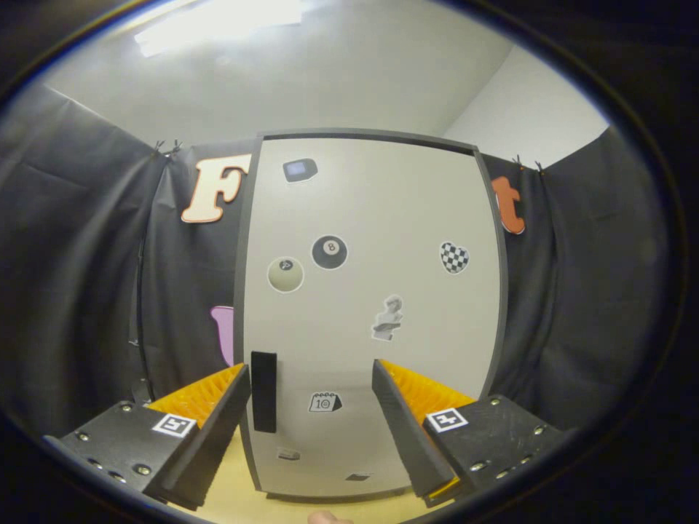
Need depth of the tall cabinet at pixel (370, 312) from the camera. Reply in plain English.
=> 27.0 centimetres.
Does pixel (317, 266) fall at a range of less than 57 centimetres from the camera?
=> Yes
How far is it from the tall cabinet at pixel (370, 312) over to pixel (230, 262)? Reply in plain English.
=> They're about 57.8 centimetres apart.
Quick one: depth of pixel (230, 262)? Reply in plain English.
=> 68.4 centimetres or so.
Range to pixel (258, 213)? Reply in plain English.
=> The camera is 28.6 centimetres from pixel (258, 213).
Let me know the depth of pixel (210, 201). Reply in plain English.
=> 71.2 centimetres or so.
